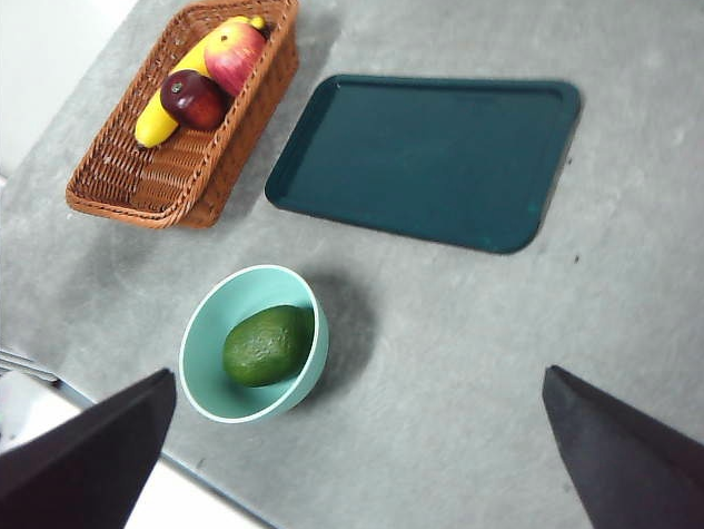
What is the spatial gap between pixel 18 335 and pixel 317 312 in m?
0.420

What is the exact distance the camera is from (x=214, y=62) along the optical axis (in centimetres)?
52.6

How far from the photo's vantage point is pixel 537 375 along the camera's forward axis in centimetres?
33.0

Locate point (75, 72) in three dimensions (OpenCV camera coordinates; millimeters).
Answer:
(-427, -296, 783)

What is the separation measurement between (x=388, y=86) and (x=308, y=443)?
13.40 inches

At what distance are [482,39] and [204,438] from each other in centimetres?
43.7

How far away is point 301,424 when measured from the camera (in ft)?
1.269

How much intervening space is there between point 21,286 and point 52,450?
63.1cm

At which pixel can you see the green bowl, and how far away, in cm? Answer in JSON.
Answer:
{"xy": [199, 375], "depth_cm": 38.4}

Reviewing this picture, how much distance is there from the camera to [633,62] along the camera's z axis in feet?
1.309

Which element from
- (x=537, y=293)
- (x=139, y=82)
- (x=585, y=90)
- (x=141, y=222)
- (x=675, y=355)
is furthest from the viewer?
(x=139, y=82)

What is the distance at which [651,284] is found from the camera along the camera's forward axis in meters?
0.325

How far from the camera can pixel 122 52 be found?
764 mm

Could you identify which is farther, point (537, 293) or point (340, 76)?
point (340, 76)

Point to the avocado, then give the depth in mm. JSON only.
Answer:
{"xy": [267, 345], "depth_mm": 370}

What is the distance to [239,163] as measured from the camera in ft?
1.730

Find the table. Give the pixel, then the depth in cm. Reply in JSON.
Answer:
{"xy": [462, 353], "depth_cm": 35.7}

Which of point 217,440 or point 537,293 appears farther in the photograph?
point 217,440

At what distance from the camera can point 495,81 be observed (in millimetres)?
440

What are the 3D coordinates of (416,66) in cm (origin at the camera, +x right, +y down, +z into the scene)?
(6.4, -19.7, 49.7)
